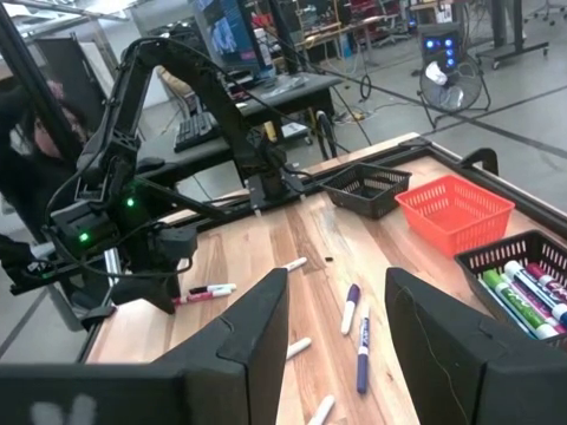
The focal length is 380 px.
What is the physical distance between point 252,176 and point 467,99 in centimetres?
316.6

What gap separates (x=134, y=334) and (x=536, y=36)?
19.669 ft

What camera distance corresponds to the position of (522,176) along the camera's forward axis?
227.4cm

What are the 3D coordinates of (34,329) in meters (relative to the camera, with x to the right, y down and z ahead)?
(-1.578, 0.748, 2.477)

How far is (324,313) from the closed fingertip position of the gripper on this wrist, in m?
0.44

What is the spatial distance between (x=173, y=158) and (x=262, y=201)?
523 millimetres

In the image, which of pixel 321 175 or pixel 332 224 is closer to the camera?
pixel 332 224

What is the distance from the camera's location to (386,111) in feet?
13.37

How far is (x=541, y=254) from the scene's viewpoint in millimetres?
452

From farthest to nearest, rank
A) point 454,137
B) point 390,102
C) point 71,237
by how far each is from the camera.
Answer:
point 390,102 → point 454,137 → point 71,237

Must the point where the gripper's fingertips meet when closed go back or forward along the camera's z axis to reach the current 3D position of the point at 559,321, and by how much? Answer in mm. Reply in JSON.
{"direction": "forward", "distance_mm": 268}

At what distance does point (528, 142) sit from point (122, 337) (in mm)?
2920

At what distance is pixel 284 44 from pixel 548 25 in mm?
5406

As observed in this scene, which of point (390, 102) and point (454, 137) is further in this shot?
point (390, 102)

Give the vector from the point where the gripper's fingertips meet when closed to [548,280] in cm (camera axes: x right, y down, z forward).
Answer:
(29.3, 6.0, 32.0)

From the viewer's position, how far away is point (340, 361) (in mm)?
446

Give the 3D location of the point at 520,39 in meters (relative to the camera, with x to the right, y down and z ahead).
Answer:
(2.751, -2.010, 4.309)

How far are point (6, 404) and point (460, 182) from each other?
675 mm

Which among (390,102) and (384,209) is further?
(390,102)

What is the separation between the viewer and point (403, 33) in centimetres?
519.2

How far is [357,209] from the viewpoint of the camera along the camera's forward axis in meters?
0.73

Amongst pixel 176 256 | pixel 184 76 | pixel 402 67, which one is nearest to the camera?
pixel 176 256

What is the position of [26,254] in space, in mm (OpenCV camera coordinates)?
(-585, 96, 891)

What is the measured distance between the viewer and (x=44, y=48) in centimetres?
376.6

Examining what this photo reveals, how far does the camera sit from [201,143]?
1.33 m

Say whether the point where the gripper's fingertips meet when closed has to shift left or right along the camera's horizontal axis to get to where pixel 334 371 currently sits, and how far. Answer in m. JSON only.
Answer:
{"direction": "right", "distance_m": 0.044}

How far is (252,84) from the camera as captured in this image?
1.60 m
